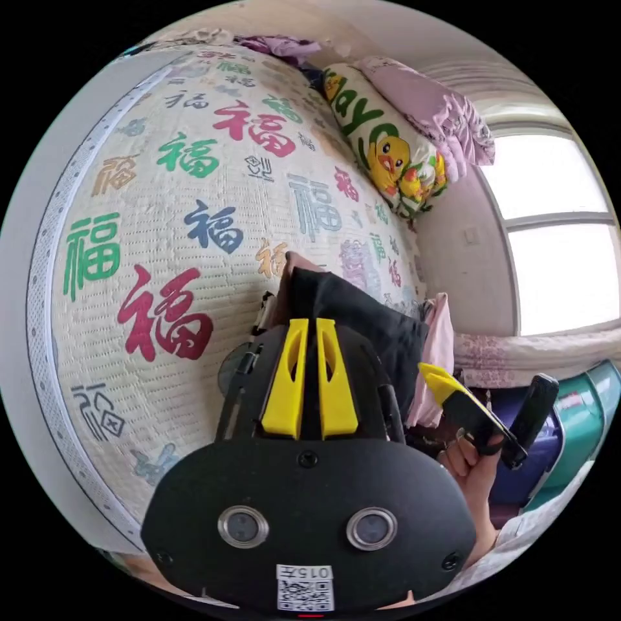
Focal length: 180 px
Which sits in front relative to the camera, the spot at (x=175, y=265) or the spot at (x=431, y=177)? The spot at (x=175, y=265)
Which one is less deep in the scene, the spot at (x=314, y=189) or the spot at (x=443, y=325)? The spot at (x=314, y=189)
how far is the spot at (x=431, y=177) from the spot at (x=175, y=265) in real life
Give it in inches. 38.3 inches
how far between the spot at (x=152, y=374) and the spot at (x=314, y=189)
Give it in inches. 19.7 inches
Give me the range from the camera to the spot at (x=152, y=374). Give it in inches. 6.5 inches
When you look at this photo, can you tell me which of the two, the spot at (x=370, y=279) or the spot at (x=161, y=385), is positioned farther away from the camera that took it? The spot at (x=370, y=279)
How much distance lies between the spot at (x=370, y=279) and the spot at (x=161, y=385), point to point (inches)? 21.4 inches
